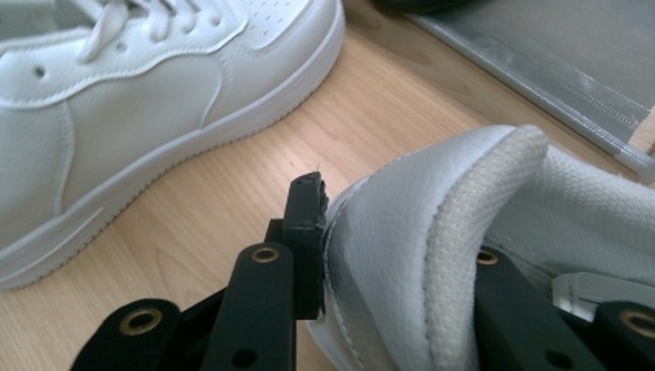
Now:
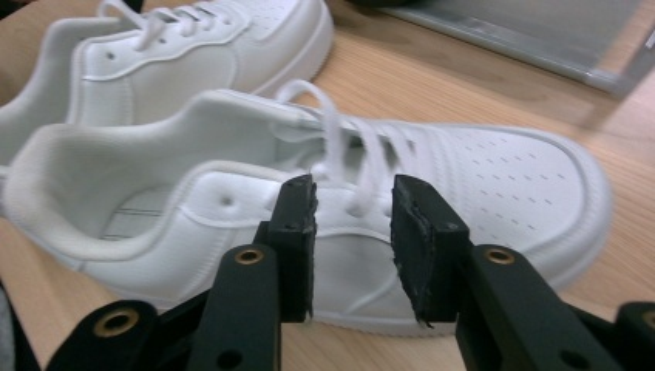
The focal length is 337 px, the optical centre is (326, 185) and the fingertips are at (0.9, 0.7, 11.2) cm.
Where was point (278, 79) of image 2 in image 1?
[267, 99]
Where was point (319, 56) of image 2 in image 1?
[323, 68]
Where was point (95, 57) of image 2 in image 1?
[14, 74]
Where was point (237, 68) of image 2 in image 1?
[222, 86]
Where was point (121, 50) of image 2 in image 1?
[56, 62]
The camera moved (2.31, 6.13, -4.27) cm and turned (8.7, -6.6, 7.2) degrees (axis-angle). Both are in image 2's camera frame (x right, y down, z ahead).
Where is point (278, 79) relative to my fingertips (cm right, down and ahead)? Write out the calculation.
Match in image 1: (267, 99)
Lens distortion: small
With the camera's turn undone = (267, 99) rotated by (-8.7, 6.6, -7.2) degrees = (301, 158)
Shift in y = 158 − 79 = 79 px
Pixels from centre = 158 − 185 = -27 px
Depth = (focal length × move down − pixels from centre × move ahead) ÷ shift = (337 × 6.13 − (-27) × (-4.27)) ÷ 79 = (2065.81 − 115.29) ÷ 79 = 1950.52 ÷ 79 = 24.7 cm
Right of the camera = (x − centre x) × depth ÷ focal length = (278 − 326) × 24.7 ÷ 337 = -3.5 cm
Down from the camera = (y − centre y) × depth ÷ focal length = (79 − 185) × 24.7 ÷ 337 = -7.8 cm
From the fingertips = (right, down, depth) − fingertips = (-3.5, -7.8, 24.7) − (0.9, 0.7, 11.2) = (-4.4, -8.5, 13.5) cm
Between the fingers? no
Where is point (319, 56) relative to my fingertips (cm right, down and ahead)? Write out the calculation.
Match in image 1: (323, 68)
Lens distortion: small
With the camera's turn undone = (323, 68) rotated by (-8.7, 6.6, -7.2) degrees = (350, 121)
Shift in y = 121 − 56 = 65 px
Pixels from centre = 121 − 185 = -64 px
Depth = (focal length × move down − pixels from centre × move ahead) ÷ shift = (337 × 6.13 − (-64) × (-4.27)) ÷ 65 = (2065.81 − 273.28) ÷ 65 = 1792.53 ÷ 65 = 27.6 cm
Right of the camera = (x − centre x) × depth ÷ focal length = (319 − 326) × 27.6 ÷ 337 = -0.6 cm
Down from the camera = (y − centre y) × depth ÷ focal length = (56 − 185) × 27.6 ÷ 337 = -10.6 cm
From the fingertips = (right, down, depth) − fingertips = (-0.6, -10.6, 27.6) − (0.9, 0.7, 11.2) = (-1.5, -11.3, 16.4) cm
Between the fingers? no
